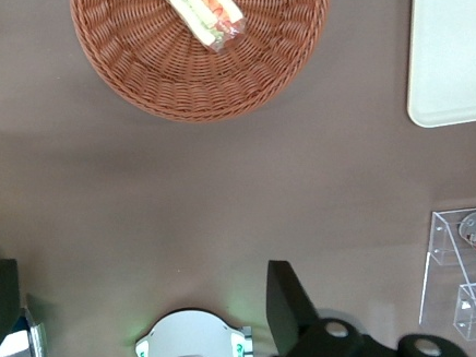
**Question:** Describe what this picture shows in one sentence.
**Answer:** Seen from above, a brown-grey surface holds a round woven basket with a plastic-wrapped food item in it, part of a pale tray at the upper right, a clear plastic object at the right edge, and dark and white robot or gripper parts along the bottom.

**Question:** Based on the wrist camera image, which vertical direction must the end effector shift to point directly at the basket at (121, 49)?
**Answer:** up

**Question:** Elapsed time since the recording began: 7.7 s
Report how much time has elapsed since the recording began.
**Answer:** 7.7 seconds

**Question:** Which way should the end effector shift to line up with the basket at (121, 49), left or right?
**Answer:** left

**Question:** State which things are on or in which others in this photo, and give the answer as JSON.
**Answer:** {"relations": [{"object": "wrapped food item", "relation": "in", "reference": "woven basket"}, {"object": "woven basket", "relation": "on", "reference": "brown-grey surface"}, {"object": "pale tray", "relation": "on", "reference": "brown-grey surface"}]}

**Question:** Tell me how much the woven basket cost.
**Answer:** I can't tell its price from the photo.

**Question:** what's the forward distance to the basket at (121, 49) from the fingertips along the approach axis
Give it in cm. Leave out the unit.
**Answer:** 39.2

